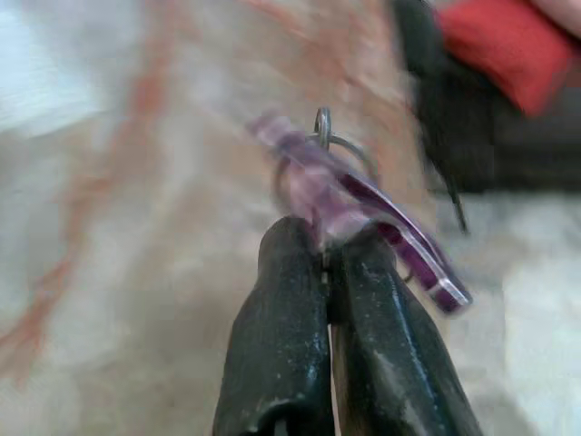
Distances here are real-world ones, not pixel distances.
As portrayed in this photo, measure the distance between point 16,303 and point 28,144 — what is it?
57 millimetres

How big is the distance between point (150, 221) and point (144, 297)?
3.5cm

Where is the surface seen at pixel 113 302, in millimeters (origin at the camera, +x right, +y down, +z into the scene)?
(-77, 36, 155)

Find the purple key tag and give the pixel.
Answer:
(363,204)

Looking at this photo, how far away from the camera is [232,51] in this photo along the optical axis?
221 mm

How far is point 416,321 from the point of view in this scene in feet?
0.201

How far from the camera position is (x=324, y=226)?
85mm

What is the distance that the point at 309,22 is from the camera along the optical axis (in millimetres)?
292

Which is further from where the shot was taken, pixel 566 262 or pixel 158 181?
pixel 566 262

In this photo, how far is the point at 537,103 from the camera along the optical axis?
2.902ft

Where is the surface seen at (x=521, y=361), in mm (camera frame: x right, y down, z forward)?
(528, 330, 837)

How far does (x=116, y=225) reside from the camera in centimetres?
15.9

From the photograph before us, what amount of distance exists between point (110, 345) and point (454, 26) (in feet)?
3.232

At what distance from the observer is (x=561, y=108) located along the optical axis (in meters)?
0.882

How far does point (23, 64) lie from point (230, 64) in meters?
0.111

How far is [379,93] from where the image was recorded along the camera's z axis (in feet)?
1.350

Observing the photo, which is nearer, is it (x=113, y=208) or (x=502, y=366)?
(x=113, y=208)

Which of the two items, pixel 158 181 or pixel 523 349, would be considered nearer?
pixel 158 181
